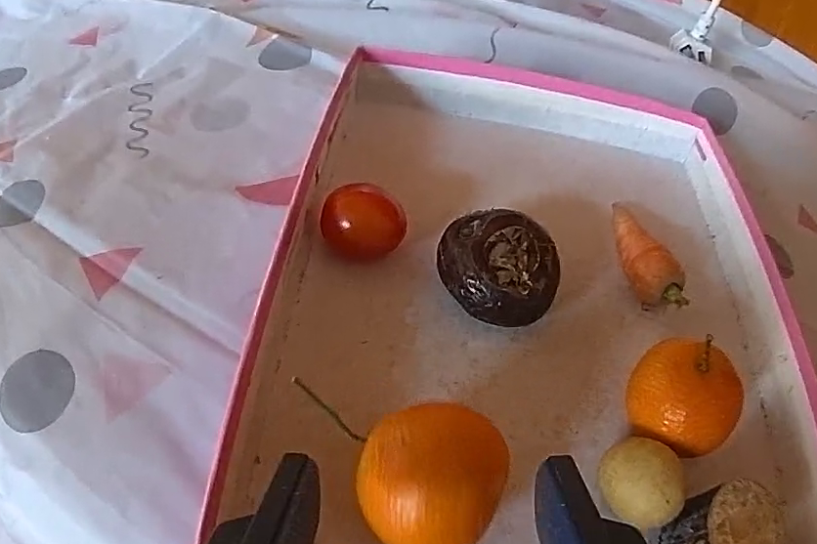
Input: For a vector drawn from the dark round fruit at (496, 259) to the small yellow fruit at (637, 470) in image coordinates, does its horizontal component point right or left?
Output: right
Input: If the image's left-right axis were kept as is, which side of the dark round fruit at (496, 259) would the small yellow fruit at (637, 470) be on: right or left?
Output: right
Input: When a scanner sweeps this picture from top to bottom, does it reach the dark round fruit at (496, 259) earlier than the small yellow fruit at (637, 470)?
Output: yes
Input: In standard image coordinates, where y grows downward, which of the small yellow fruit at (637, 470) or the dark round fruit at (496, 259) has the larger y value?
Output: the small yellow fruit
